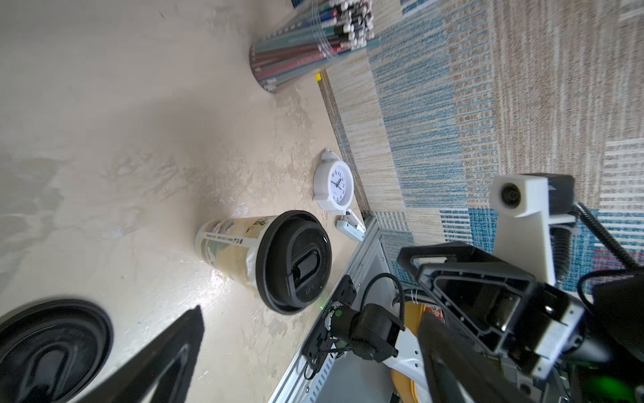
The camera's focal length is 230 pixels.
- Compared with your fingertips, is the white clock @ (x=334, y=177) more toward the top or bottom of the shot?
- The white clock @ (x=334, y=177) is closer to the top edge than the fingertips.
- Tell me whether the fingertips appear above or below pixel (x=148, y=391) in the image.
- The fingertips appear above pixel (x=148, y=391) in the image.
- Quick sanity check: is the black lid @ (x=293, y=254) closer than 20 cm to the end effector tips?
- Yep.
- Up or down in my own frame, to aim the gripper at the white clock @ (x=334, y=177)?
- Move the gripper down.
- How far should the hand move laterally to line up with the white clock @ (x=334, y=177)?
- Maybe 5.0 cm to the right.
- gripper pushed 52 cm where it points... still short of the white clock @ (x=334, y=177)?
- Nope.
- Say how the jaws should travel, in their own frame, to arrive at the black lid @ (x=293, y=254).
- It's 1.5 cm to the left, 4.1 cm down and 8.9 cm forward in the gripper's frame.
